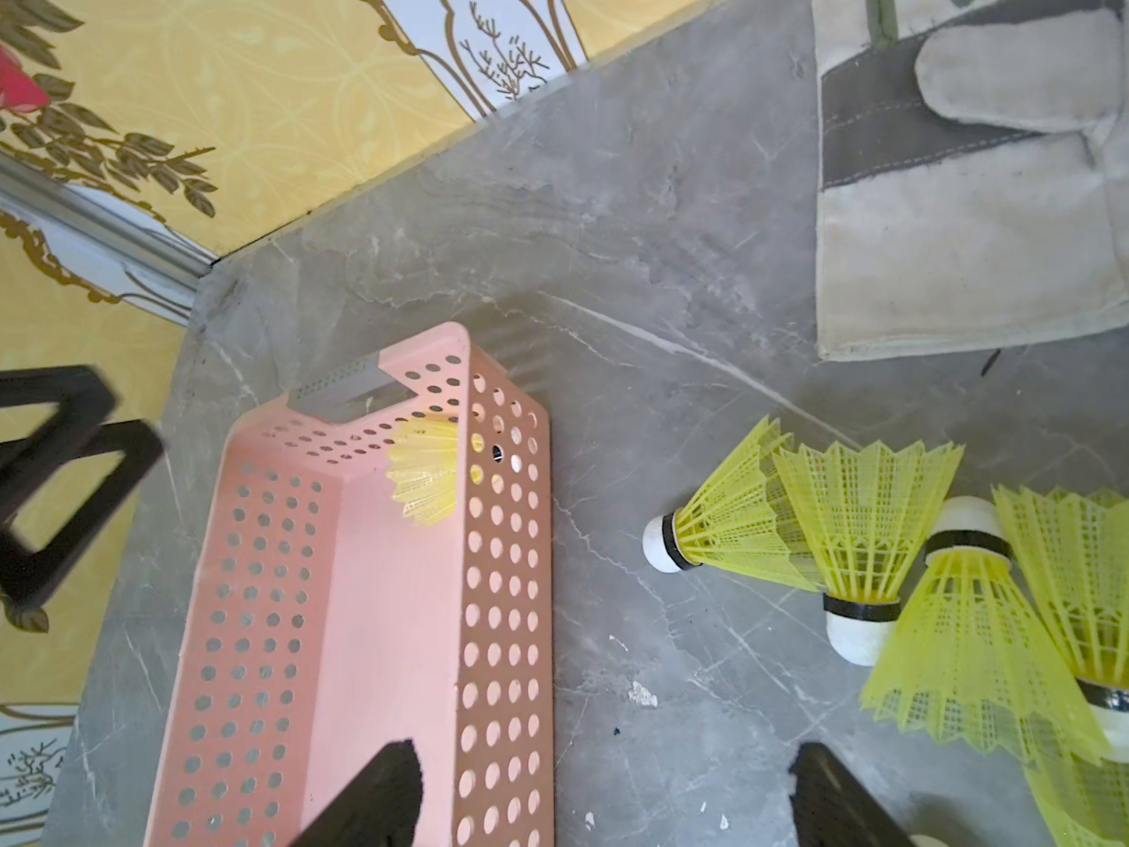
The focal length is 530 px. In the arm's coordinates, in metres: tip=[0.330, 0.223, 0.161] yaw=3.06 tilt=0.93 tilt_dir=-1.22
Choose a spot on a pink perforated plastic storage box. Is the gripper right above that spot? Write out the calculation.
Pink perforated plastic storage box: pixel (366, 625)
Spot straight below the gripper: (779, 721)
Gap right in the image: about -0.260 m
Gap up in the image: about 0.044 m
Image right, in the arm's axes = (cos(yaw), sin(yaw)) = (cos(3.06), sin(3.06)) = (-0.997, 0.082)
Image up, in the arm's axes = (-sin(yaw), cos(yaw)) = (-0.082, -0.997)
Move = gap right * image right + gap up * image up = -0.260 * (-0.997, 0.082) + 0.044 * (-0.082, -0.997) = (0.256, -0.065) m
Goal = tip + move = (0.330, 0.223) + (0.256, -0.065) = (0.586, 0.158) m
Length of the move = sqrt(0.256^2 + (-0.065)^2) = 0.264 m
Lined up (within 0.02 m)? 0.264 >= 0.02, so no
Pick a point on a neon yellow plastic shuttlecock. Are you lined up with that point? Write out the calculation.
Neon yellow plastic shuttlecock: pixel (869, 495)
Spot straight below the gripper: (779, 721)
Gap right in the image: about 0.048 m
Gap up in the image: about 0.072 m
Image right, in the arm's axes = (cos(yaw), sin(yaw)) = (cos(3.06), sin(3.06)) = (-0.997, 0.082)
Image up, in the arm's axes = (-sin(yaw), cos(yaw)) = (-0.082, -0.997)
Move = gap right * image right + gap up * image up = 0.048 * (-0.997, 0.082) + 0.072 * (-0.082, -0.997) = (-0.054, -0.068) m
Goal = tip + move = (0.330, 0.223) + (-0.054, -0.068) = (0.276, 0.155) m
Length of the move = sqrt((-0.054)^2 + (-0.068)^2) = 0.087 m
Lined up (within 0.02 m)? 0.087 >= 0.02, so no
